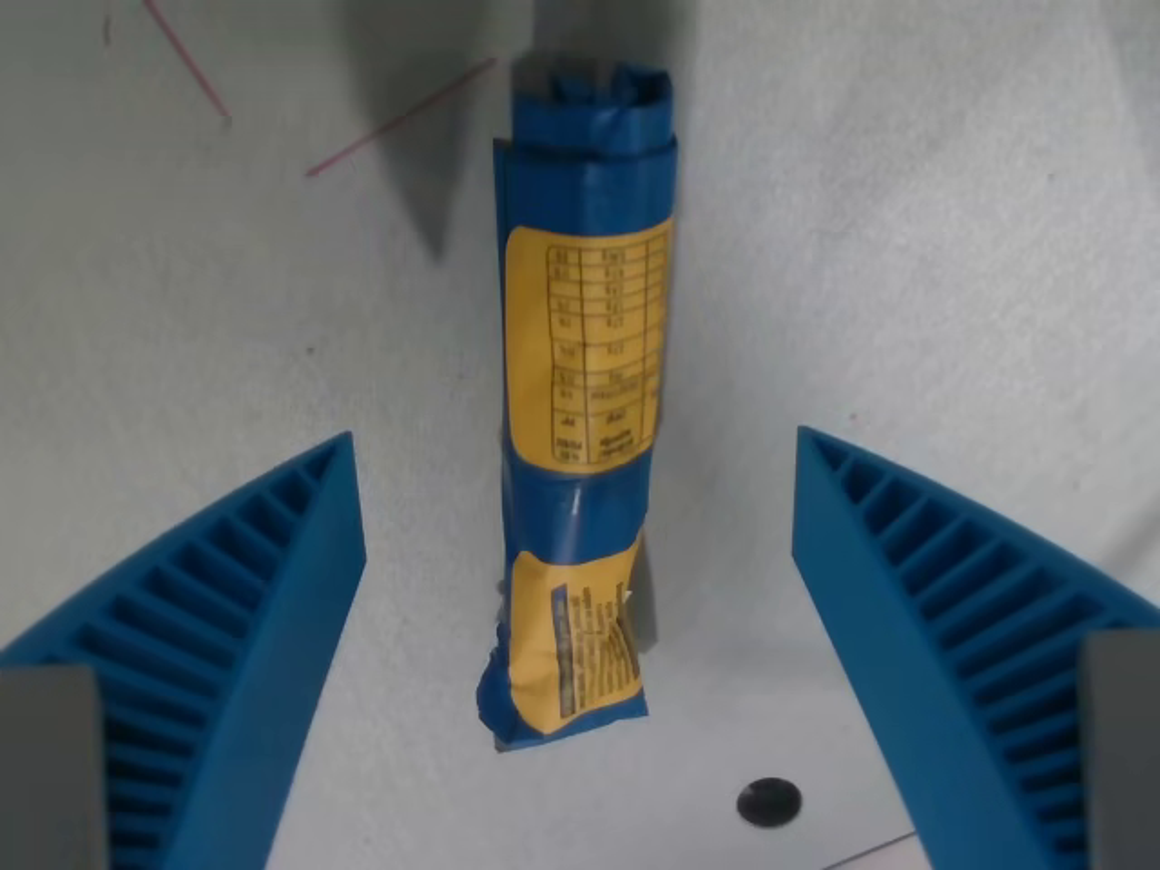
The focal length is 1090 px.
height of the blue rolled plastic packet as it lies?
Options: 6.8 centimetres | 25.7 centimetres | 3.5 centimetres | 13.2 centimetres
3.5 centimetres
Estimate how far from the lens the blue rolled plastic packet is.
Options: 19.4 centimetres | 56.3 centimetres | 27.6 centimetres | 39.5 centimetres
19.4 centimetres
